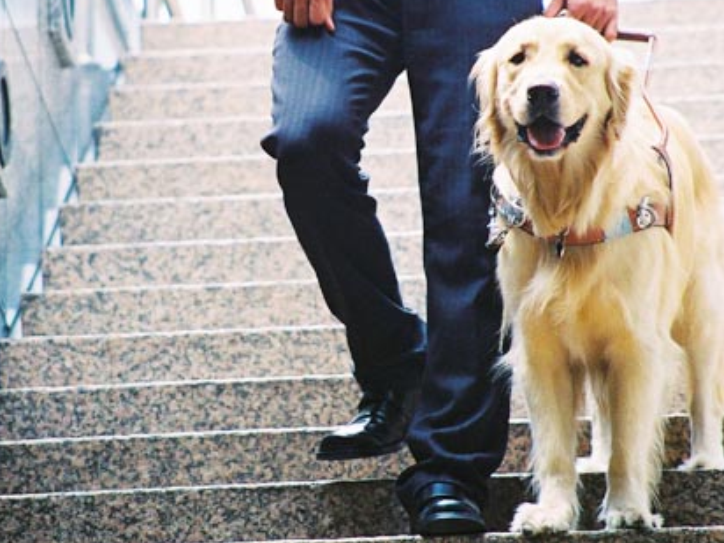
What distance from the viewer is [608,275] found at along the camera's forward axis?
18.7 ft

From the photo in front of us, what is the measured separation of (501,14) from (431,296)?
1.77 feet

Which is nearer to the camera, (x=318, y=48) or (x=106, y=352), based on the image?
(x=318, y=48)

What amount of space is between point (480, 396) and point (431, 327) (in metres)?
0.18

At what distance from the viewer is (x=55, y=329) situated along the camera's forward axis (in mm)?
8581

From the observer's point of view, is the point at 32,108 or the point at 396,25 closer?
the point at 396,25

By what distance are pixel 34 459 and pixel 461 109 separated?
154 cm

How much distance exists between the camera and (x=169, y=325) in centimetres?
846

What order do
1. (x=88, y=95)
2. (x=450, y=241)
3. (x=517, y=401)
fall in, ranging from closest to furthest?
(x=450, y=241)
(x=517, y=401)
(x=88, y=95)

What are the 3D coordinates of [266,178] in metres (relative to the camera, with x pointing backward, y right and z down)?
(-10.00, -0.31, -0.30)

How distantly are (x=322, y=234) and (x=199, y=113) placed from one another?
205 inches

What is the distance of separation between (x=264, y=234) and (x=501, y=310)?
3.67m

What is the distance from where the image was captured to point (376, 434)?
6.23m

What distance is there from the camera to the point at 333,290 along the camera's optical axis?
6.07 m

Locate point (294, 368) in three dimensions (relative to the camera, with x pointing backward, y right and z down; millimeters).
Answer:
(-7842, -169, 242)

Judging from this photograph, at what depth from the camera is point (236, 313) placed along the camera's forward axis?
8.46m

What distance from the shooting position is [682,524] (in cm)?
603

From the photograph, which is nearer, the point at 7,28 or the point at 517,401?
the point at 517,401

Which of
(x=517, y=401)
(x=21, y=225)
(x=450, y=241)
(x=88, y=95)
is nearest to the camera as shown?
(x=450, y=241)

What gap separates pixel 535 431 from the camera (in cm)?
582

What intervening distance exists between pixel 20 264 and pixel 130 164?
134 centimetres

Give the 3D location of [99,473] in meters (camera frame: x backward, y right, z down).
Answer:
(-6.78, -0.57, 0.44)

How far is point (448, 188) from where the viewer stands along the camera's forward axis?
5.77 meters
